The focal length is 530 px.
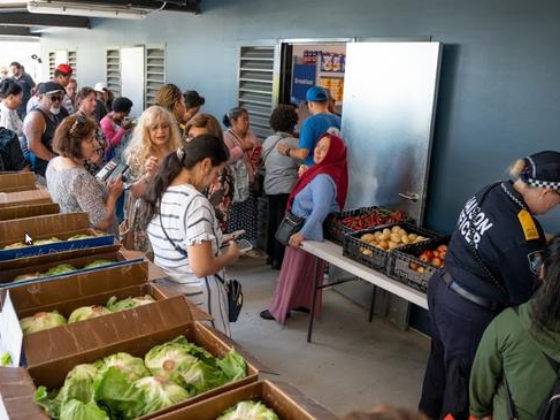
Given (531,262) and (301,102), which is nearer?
(531,262)

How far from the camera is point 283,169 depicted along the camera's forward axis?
17.3 ft

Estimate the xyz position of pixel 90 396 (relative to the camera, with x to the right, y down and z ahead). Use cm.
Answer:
(-51, 51, 140)

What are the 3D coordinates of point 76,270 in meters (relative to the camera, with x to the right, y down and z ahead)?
(-0.82, 0.25, 2.08)

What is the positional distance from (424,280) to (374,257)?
0.43m

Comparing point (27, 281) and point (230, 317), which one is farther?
point (230, 317)

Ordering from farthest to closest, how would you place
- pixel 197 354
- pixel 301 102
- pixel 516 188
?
pixel 301 102, pixel 516 188, pixel 197 354

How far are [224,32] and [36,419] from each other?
5.94 m

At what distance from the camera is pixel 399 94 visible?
165 inches

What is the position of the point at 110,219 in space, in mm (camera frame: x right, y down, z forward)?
(-1042, 57, 3188)

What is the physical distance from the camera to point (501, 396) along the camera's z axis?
2.10 metres

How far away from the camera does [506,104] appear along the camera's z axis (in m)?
3.54

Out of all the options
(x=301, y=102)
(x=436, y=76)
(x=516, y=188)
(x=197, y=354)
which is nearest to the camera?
(x=197, y=354)

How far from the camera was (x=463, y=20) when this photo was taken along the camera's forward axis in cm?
372

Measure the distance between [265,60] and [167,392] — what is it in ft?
16.5

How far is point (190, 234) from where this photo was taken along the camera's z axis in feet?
7.67

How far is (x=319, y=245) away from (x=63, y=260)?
2139 millimetres

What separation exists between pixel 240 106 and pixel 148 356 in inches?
200

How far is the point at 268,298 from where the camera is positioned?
4901 mm

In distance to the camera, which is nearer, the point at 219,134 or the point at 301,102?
the point at 219,134

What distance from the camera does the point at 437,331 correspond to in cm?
281

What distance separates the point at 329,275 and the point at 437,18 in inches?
99.5

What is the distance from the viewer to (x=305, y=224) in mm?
4027
